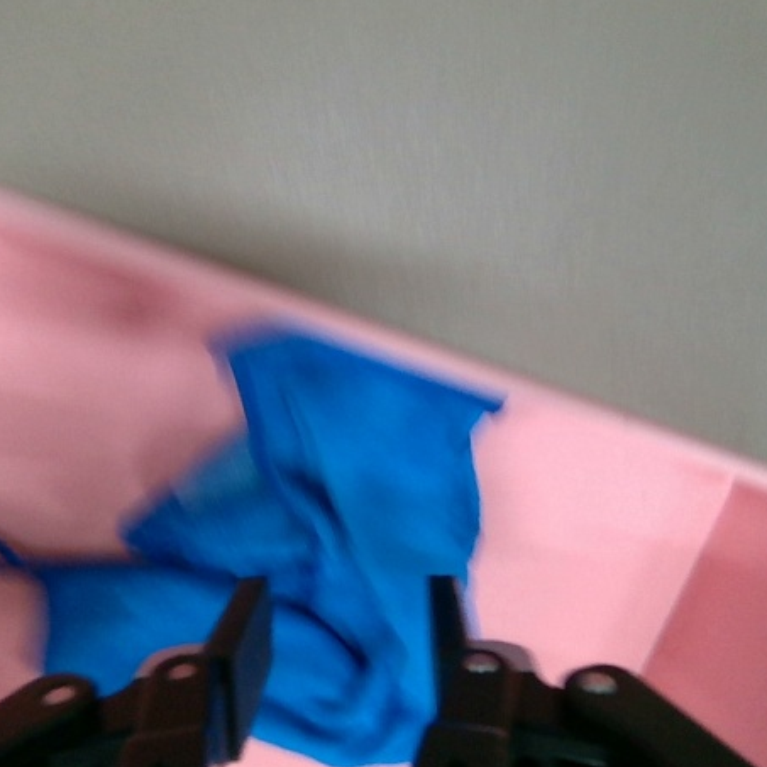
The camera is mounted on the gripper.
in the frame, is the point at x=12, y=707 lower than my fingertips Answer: yes
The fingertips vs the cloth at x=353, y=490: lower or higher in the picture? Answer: lower
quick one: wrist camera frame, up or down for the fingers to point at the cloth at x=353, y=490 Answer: up
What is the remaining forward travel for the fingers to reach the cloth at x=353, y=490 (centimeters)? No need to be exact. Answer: 4 centimetres
